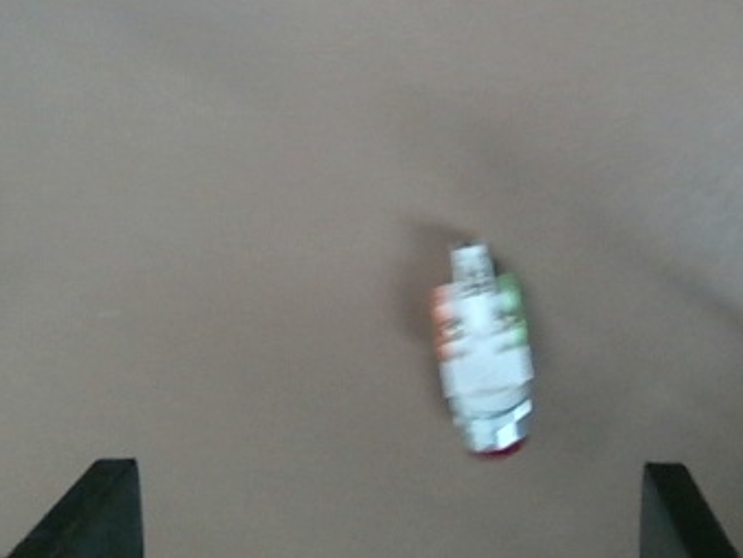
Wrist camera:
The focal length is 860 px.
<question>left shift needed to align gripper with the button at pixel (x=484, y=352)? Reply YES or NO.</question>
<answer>NO</answer>
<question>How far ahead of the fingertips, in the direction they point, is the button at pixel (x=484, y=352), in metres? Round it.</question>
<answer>0.16</answer>
